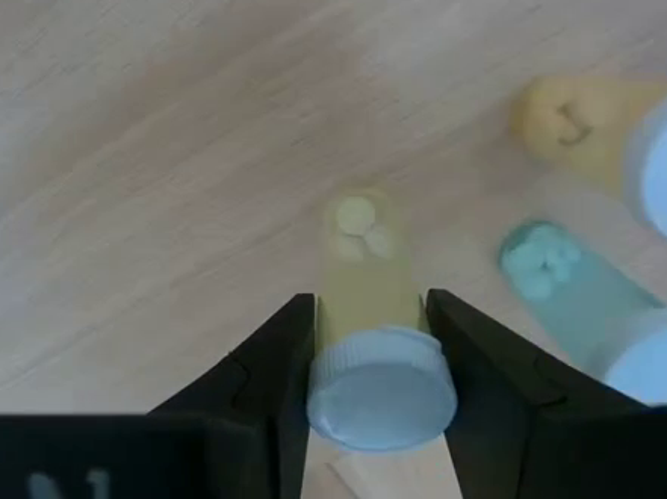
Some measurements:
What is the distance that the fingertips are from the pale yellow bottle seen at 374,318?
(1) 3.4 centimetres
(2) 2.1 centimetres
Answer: (2)
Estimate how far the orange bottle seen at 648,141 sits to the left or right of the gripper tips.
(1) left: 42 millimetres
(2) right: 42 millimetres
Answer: (2)
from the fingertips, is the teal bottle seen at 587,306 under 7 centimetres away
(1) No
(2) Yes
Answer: (2)
